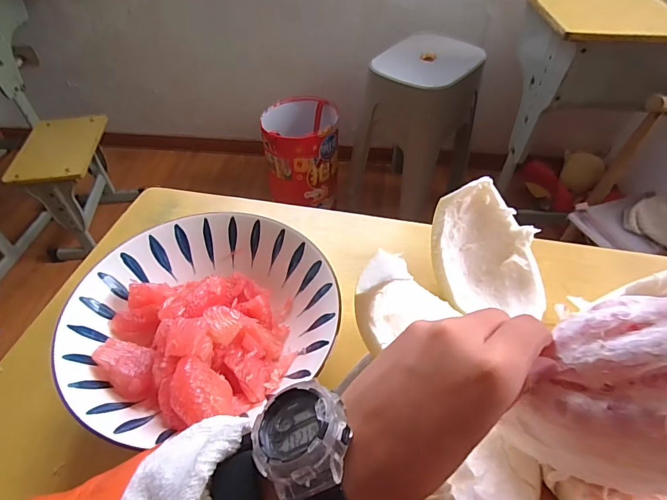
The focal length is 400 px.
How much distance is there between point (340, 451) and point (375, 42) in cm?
144.7

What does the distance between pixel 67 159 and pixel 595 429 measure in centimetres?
134.7

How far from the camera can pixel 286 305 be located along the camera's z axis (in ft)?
1.139

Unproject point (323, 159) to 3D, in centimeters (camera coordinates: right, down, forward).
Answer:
(-3.7, -29.6, 131.9)

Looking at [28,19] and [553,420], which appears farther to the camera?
[28,19]

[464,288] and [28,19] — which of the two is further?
[28,19]

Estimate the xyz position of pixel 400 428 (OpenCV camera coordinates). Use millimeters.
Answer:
(27, 73, 166)

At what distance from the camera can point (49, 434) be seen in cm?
28.5

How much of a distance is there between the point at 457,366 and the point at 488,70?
1.481 metres

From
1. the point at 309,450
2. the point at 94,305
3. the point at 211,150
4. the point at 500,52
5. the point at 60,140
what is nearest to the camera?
the point at 309,450

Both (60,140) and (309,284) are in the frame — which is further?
(60,140)

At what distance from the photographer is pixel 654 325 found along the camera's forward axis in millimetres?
189

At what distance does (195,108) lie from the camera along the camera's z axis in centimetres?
168.3

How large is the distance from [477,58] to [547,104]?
0.301 m

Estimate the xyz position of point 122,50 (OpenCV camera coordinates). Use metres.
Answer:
(-0.806, -0.758, 1.482)

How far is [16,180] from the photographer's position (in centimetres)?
106.9

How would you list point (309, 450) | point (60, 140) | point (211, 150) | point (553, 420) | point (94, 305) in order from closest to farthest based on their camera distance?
point (309, 450), point (553, 420), point (94, 305), point (60, 140), point (211, 150)

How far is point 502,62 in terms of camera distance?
1.375 meters

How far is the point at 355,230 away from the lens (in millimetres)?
453

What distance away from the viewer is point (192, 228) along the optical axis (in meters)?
0.363

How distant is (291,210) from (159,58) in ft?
4.647

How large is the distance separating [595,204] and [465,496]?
96.9 centimetres

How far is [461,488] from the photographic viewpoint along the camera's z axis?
232mm
